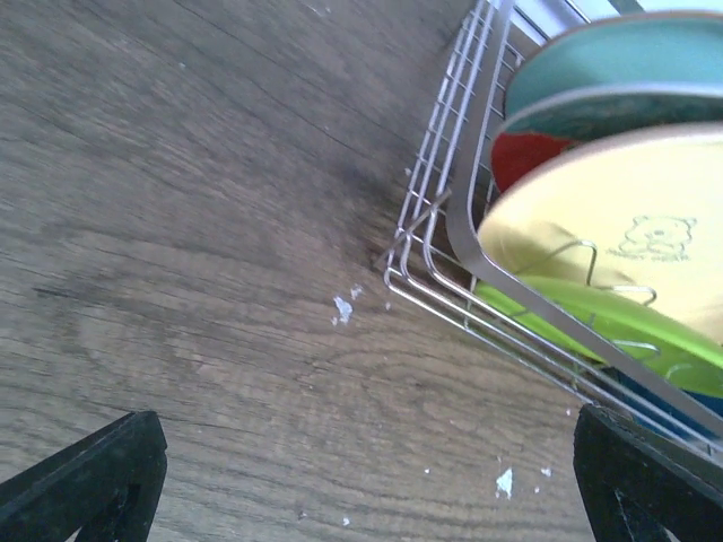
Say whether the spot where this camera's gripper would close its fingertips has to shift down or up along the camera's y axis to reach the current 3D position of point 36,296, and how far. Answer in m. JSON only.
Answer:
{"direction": "up", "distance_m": 0.025}

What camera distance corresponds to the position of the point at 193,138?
248 millimetres

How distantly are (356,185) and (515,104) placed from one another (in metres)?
0.13

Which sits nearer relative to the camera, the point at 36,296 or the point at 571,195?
the point at 36,296

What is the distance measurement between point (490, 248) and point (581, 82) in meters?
0.13

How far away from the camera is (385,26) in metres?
0.36

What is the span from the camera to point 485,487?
28.7cm

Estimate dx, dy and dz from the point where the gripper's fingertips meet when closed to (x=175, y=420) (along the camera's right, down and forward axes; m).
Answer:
(-0.090, 0.034, 0.111)

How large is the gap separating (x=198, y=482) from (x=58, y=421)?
0.07 metres

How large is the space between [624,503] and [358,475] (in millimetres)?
187

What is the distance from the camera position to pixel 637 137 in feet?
0.61

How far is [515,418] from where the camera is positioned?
31.7 cm

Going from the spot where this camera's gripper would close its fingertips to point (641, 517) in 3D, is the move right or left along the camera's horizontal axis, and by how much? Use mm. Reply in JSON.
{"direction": "right", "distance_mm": 49}

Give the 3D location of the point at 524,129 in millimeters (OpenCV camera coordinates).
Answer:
(92, -84, 254)

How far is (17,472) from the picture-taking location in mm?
173

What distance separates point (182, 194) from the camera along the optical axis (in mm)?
236

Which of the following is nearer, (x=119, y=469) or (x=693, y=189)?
(x=119, y=469)

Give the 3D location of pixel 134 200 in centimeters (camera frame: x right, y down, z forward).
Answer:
(-11.7, -3.8, 22.3)

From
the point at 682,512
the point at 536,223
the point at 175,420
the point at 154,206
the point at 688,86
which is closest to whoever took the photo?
the point at 682,512

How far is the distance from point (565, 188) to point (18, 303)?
0.848ft

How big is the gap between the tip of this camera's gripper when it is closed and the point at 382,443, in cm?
17.5

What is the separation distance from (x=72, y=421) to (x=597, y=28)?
32.6 cm

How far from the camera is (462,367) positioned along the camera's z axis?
11.98 inches

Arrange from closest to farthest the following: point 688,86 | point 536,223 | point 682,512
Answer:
point 682,512
point 688,86
point 536,223

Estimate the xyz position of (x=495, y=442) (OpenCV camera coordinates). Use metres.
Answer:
(0.089, 0.115, 0.302)

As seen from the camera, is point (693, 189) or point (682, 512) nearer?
point (682, 512)

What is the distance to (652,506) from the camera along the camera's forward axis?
6.9cm
